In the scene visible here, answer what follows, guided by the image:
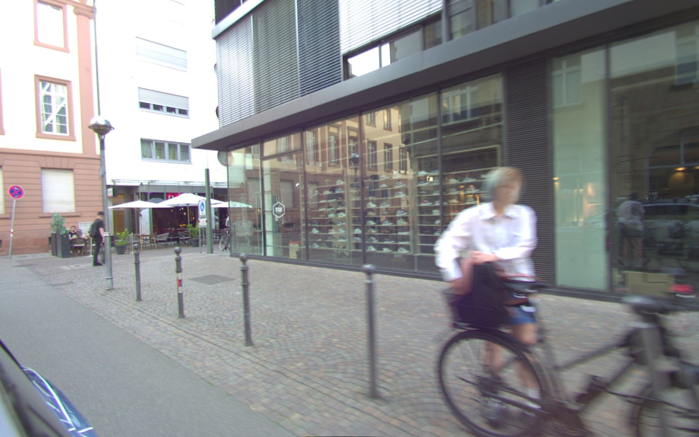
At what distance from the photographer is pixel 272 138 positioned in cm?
1129

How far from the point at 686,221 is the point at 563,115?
527 centimetres

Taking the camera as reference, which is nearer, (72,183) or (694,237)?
(694,237)

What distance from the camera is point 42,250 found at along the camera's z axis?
58.1 feet

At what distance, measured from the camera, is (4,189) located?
16.8 meters

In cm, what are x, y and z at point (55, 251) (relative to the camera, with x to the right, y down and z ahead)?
(-1277, 146, 1609)

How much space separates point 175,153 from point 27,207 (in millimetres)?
7993

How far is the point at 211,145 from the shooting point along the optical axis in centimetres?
1259

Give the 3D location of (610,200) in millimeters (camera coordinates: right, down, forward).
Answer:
(3776, -226, 5150)

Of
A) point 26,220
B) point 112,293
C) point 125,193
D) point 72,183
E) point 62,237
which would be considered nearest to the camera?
point 112,293

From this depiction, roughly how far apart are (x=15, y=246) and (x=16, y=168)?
11.7 feet

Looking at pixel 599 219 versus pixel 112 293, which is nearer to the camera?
pixel 599 219

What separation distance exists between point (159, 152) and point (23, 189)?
673cm

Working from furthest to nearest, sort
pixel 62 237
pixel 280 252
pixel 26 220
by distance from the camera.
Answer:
pixel 26 220
pixel 62 237
pixel 280 252

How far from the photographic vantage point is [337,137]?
973 cm

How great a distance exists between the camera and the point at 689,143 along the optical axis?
972 cm

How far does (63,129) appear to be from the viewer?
61.4 ft

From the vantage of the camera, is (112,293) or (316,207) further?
(316,207)

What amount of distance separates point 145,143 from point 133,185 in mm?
2638

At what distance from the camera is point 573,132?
582 cm

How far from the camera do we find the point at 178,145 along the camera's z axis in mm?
22653

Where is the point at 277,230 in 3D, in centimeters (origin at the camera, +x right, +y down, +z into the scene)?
(-206, 40, 1126)

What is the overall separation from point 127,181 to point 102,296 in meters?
15.2
